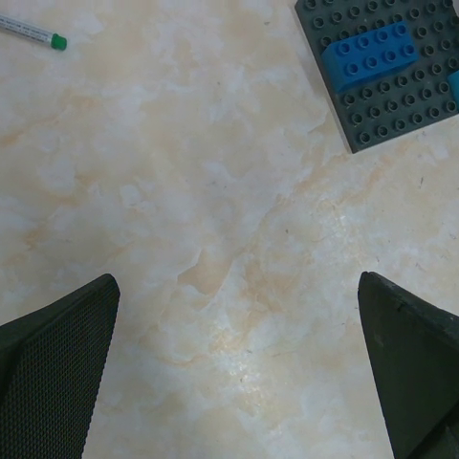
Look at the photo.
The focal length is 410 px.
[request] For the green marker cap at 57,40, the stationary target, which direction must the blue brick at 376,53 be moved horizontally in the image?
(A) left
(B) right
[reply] (A)
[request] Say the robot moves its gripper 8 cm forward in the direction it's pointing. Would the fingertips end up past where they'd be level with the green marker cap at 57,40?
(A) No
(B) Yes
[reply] (A)
